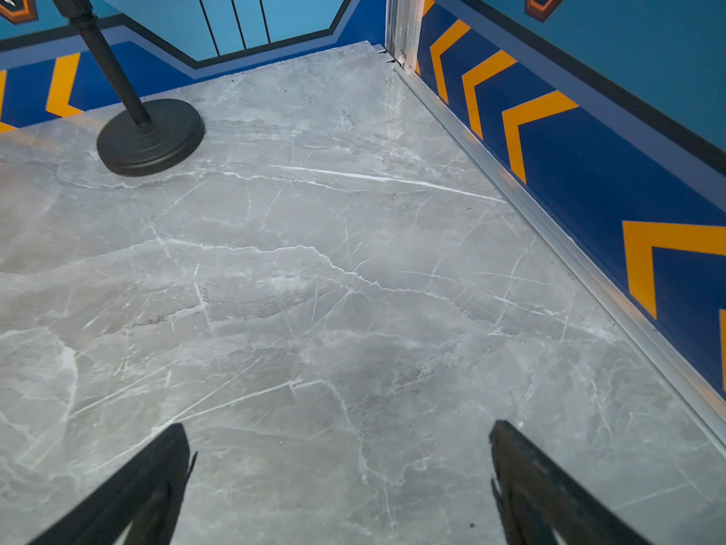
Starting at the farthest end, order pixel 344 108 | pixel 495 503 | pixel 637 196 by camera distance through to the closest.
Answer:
pixel 344 108, pixel 637 196, pixel 495 503

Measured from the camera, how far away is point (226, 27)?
385 millimetres

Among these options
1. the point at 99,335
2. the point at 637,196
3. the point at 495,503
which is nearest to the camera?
the point at 495,503

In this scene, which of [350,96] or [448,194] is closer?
[448,194]

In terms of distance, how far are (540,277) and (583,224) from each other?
11.2 cm

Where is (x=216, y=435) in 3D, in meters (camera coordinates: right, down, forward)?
(-0.094, 0.096, 0.189)

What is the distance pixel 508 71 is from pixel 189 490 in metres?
0.444

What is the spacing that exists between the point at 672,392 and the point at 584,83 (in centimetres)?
23.1

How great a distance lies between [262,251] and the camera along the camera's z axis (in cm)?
25.9

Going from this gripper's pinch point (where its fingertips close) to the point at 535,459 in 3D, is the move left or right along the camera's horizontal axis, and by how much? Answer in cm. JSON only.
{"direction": "right", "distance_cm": 5.0}

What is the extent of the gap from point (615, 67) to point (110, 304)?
43.6 centimetres

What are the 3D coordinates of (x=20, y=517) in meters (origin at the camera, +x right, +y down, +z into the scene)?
(-0.199, 0.133, 0.164)

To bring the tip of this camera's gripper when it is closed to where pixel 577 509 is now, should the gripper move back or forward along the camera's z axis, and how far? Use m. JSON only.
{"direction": "back", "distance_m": 0.029}

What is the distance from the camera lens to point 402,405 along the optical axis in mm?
201

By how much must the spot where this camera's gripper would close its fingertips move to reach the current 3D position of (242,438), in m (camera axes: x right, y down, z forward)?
(-0.070, 0.048, 0.092)

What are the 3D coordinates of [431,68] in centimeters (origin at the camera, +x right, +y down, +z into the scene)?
(10.0, -28.2, 45.7)

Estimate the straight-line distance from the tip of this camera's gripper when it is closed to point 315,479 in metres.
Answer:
0.107

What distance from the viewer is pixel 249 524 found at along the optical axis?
0.550ft

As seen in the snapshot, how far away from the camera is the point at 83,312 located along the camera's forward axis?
0.228 meters

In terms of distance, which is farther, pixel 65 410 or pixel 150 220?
pixel 150 220

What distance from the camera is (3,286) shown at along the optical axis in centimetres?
23.9

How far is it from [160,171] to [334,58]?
0.907 feet

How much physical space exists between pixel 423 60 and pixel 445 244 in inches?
13.62

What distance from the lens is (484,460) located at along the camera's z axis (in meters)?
0.187

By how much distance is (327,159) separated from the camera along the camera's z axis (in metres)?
0.318

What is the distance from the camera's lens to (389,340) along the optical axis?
0.727 feet

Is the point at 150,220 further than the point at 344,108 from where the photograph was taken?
No
